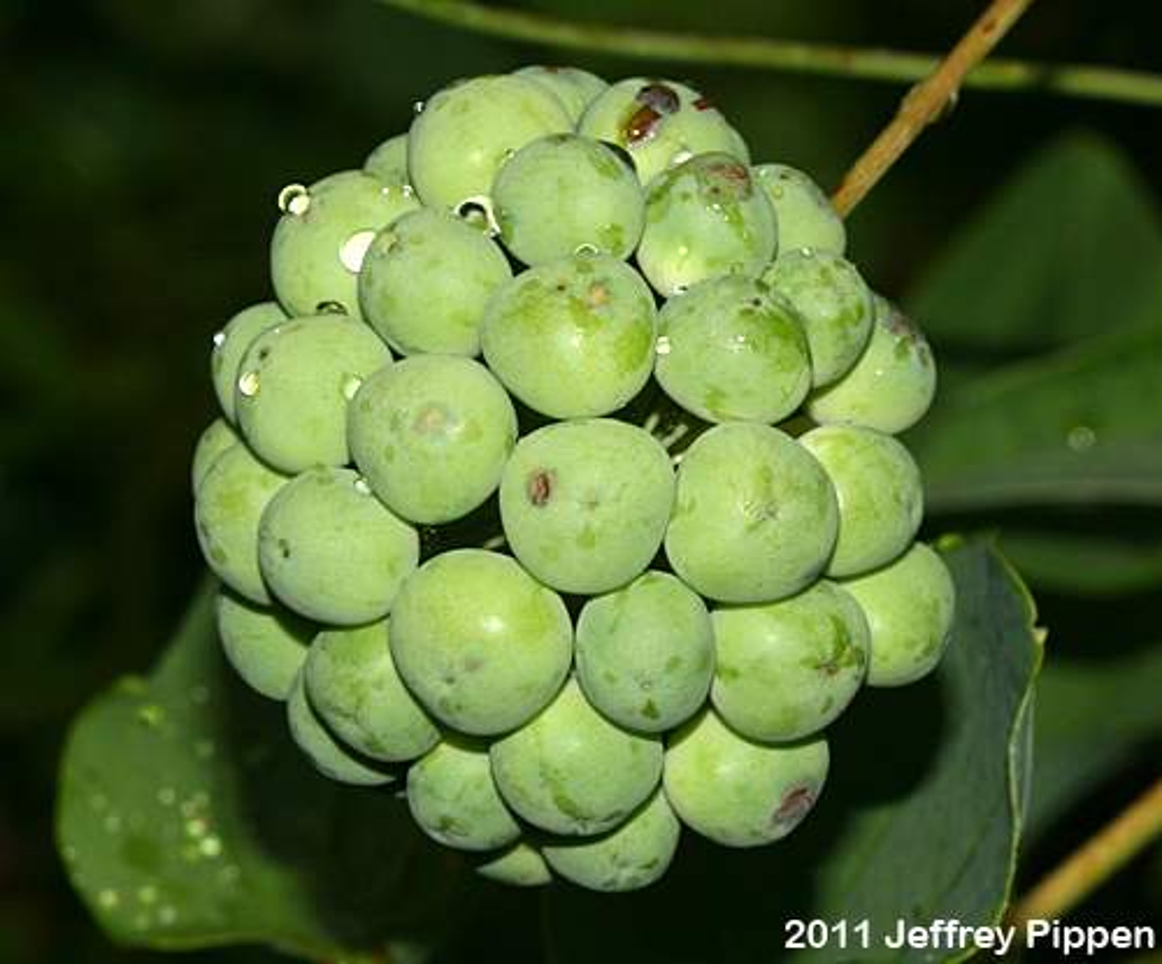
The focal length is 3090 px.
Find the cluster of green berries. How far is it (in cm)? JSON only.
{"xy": [570, 479], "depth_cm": 16.2}
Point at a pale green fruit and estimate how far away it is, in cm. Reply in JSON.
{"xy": [479, 642], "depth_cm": 16.2}
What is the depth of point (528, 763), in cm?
16.6
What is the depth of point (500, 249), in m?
0.173
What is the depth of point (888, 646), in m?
0.172
